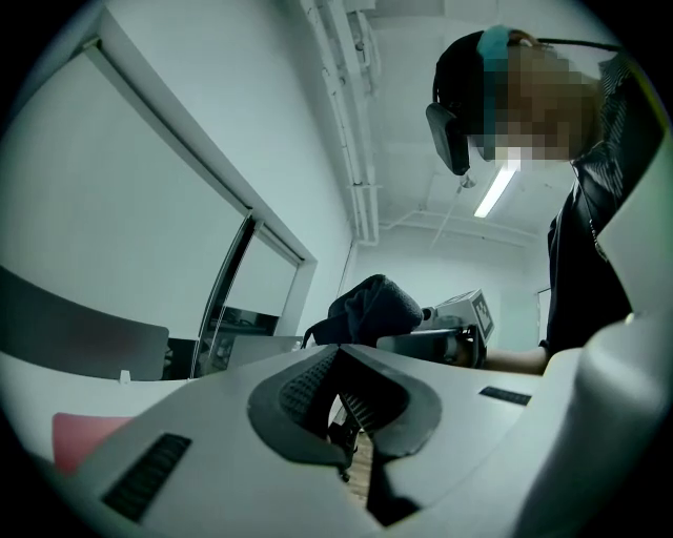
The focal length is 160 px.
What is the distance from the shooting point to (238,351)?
70.5cm

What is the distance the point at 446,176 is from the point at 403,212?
1.054 meters

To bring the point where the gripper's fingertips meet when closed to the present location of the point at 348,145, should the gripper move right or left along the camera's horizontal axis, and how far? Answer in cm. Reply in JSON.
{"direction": "right", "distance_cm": 11.0}

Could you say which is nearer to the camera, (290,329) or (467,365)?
(467,365)

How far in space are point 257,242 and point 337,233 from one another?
3.789 ft

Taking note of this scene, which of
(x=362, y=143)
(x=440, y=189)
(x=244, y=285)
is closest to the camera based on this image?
(x=244, y=285)

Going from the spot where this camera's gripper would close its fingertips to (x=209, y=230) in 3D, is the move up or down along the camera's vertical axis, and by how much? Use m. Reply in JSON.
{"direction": "up", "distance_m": 0.252}

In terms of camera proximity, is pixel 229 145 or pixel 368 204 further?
pixel 368 204

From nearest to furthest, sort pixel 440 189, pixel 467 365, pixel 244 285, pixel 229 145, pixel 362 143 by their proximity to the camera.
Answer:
pixel 467 365 < pixel 229 145 < pixel 244 285 < pixel 362 143 < pixel 440 189

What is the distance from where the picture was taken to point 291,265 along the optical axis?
4.977ft

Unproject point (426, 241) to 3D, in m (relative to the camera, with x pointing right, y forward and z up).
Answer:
(1.697, 2.720, 0.523)

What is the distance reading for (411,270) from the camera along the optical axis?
2.573m

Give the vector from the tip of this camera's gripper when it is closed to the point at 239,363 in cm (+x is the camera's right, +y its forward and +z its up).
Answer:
(-53.2, 60.0, -45.9)

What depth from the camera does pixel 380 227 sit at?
2755mm

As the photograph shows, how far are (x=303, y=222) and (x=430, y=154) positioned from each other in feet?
6.243

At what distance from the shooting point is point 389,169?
80.28 inches

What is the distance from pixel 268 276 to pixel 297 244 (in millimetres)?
359

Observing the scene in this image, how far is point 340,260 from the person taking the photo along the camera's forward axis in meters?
2.328

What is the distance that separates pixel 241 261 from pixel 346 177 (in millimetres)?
1544

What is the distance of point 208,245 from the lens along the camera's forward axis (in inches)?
27.34

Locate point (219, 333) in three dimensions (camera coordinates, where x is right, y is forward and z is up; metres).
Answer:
(-0.773, 0.873, -0.430)

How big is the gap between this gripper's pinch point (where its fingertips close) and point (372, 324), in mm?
37

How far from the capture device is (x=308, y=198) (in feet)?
4.147

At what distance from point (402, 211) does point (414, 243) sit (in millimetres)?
644

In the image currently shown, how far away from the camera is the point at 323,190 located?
1.492 m

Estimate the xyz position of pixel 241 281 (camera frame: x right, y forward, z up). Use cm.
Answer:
(-63.6, 97.6, -8.2)
